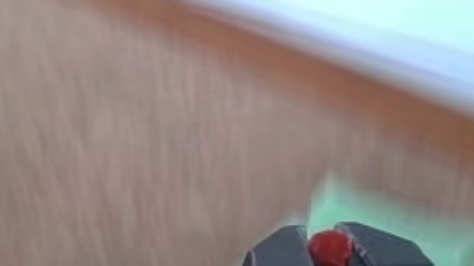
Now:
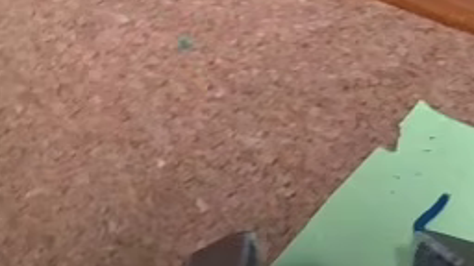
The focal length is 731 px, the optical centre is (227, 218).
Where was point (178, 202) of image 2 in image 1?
out of view
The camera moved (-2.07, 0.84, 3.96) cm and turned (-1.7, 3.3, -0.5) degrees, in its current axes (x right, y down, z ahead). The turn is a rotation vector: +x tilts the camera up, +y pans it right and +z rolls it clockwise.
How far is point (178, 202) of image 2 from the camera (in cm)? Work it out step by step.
In image 1: out of view, so can't triangulate
Estimated depth ≈ 12.2 cm
